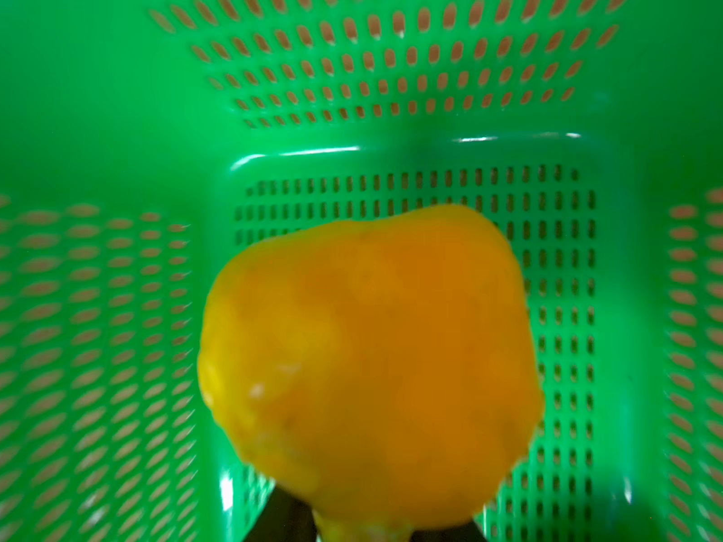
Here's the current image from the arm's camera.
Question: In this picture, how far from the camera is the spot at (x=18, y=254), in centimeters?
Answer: 9.5

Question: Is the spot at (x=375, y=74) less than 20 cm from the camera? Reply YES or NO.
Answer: YES

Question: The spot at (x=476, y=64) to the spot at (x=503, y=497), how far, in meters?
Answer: 0.173

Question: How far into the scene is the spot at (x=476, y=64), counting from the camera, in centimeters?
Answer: 10.3

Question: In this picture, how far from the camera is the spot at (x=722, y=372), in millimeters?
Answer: 101

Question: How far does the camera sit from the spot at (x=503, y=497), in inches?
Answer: 5.6

